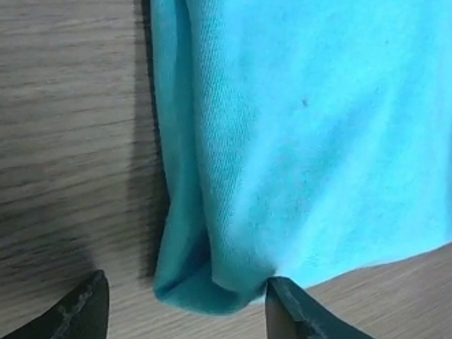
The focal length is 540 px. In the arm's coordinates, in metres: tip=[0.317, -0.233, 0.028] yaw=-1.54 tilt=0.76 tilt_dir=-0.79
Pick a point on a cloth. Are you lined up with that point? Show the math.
Cloth: pixel (359, 44)
Where the gripper would land if lowered straight down: (176, 275)
Gap right in the picture ≈ 0.059 m
Gap up in the picture ≈ 0.062 m
Picture right, in the arm's axes = (cos(yaw), sin(yaw)) = (cos(-1.54), sin(-1.54)) = (0.031, -1.000)
Picture up, in the arm's axes = (-sin(yaw), cos(yaw)) = (1.000, 0.031)
Move = gap right · picture right + gap up · picture up = 0.059 · (0.031, -1.000) + 0.062 · (1.000, 0.031) = (0.064, -0.057) m
New position = tip + move = (0.317, -0.233) + (0.064, -0.057) = (0.381, -0.290) m
Distance to move = √(0.064² + (-0.057)²) = 0.086 m
Lined up (within 0.02 m)? 0.086 ≥ 0.02, so no
